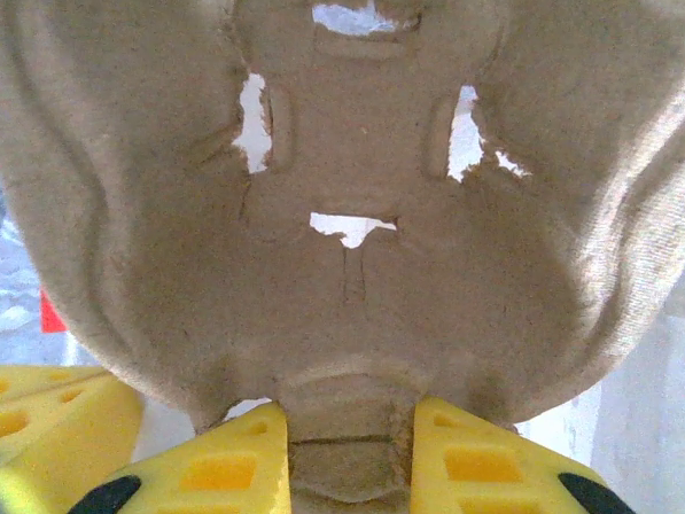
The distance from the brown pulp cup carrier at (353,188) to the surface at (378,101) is 2.0 centimeters.
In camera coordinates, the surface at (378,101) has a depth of 9.5 centimeters.
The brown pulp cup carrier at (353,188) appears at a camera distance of 10.4 centimeters.
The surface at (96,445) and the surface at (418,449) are 7.5 centimeters apart.
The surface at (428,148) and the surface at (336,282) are 3.6 centimeters apart.
